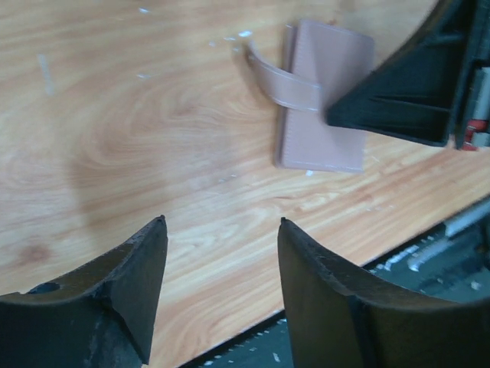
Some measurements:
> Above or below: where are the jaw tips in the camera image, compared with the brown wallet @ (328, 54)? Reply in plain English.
In the camera image, the jaw tips are below the brown wallet @ (328, 54).
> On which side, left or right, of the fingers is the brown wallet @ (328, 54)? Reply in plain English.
The brown wallet lies to the gripper's right.
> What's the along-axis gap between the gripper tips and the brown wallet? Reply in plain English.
Projected onto the approach axis, the distance from the fingertips to the brown wallet comes to 14.9 cm.
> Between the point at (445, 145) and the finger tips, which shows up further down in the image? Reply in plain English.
The finger tips are further down in the image.
